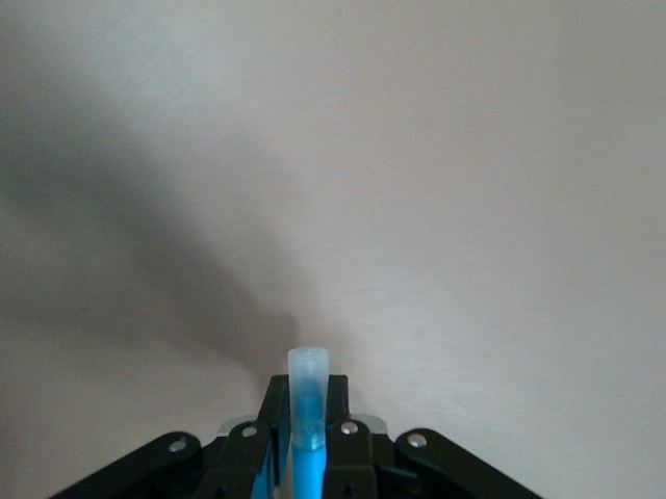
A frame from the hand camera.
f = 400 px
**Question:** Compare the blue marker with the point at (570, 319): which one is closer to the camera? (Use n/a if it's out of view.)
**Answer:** the blue marker

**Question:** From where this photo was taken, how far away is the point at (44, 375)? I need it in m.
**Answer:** about 0.179 metres

